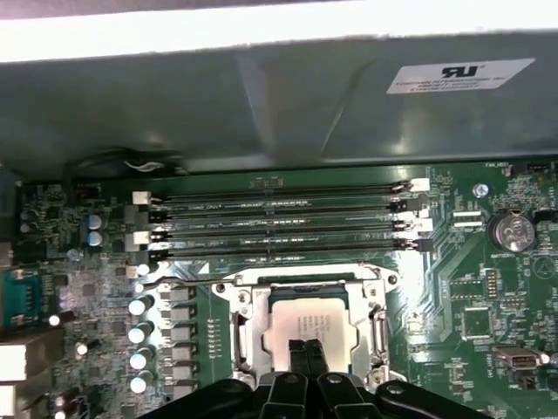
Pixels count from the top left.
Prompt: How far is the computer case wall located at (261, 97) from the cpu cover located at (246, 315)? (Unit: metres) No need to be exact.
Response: 0.13 m

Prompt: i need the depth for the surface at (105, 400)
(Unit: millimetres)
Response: 189 mm

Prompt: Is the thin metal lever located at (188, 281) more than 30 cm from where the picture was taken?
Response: No

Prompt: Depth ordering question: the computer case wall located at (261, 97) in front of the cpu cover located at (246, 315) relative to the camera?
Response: Yes

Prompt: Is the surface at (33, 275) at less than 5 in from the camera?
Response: No

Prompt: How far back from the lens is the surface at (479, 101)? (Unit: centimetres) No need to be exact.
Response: 10 cm

